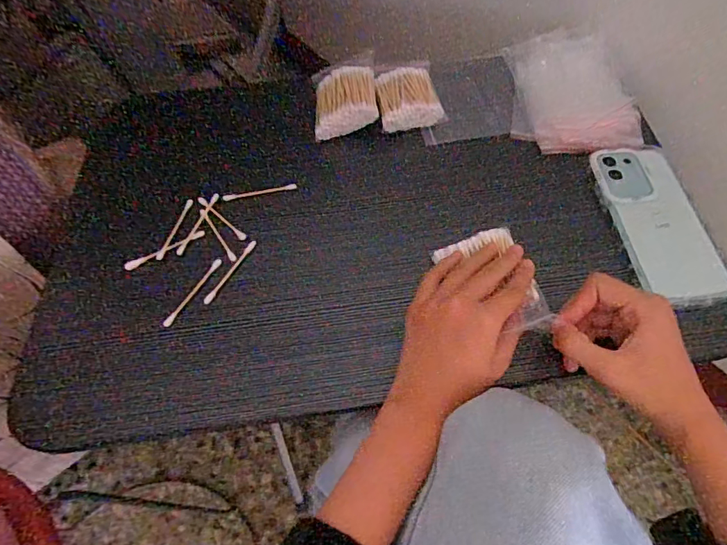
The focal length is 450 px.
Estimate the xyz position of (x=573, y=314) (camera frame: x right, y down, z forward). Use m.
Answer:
(0.150, 0.030, 0.310)

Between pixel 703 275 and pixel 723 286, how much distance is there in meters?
0.016

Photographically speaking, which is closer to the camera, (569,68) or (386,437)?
(386,437)

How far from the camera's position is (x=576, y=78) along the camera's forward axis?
0.465 meters

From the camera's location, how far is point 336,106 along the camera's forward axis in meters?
0.461

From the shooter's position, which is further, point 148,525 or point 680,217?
point 148,525

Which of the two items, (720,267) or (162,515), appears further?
(162,515)

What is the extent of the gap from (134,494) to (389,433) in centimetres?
68.6

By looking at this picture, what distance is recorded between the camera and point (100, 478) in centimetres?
81.0

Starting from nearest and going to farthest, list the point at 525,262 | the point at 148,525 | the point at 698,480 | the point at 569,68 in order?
the point at 698,480 < the point at 525,262 < the point at 569,68 < the point at 148,525

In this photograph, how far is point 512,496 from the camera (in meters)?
0.231

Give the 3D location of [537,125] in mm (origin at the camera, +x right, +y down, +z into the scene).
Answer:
(177, -149, 443)

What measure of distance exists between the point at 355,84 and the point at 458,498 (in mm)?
393

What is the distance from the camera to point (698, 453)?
0.873 feet

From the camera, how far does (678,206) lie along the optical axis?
0.378 metres

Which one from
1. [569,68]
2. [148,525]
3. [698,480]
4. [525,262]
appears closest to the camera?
[698,480]

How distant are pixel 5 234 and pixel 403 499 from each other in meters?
0.438

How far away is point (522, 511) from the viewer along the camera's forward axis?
226 mm

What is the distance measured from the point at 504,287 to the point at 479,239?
64 millimetres

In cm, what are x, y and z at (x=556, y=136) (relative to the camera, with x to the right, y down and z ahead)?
(19.1, -13.3, 42.9)

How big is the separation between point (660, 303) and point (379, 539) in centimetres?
23.2

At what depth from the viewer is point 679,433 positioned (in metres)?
0.271

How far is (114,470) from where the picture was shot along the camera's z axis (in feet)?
2.667
